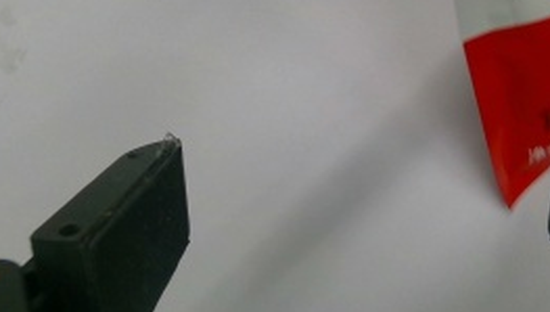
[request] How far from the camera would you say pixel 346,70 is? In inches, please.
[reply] 7.2
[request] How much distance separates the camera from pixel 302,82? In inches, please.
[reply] 7.2
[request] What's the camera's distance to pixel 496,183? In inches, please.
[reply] 6.2
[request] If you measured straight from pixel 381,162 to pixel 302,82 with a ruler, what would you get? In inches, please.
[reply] 1.8
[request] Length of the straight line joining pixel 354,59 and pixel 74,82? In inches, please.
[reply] 4.6
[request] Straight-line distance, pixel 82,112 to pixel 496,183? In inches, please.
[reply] 6.5
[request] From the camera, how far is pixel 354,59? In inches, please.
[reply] 7.2
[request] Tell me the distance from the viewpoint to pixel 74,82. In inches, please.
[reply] 7.8
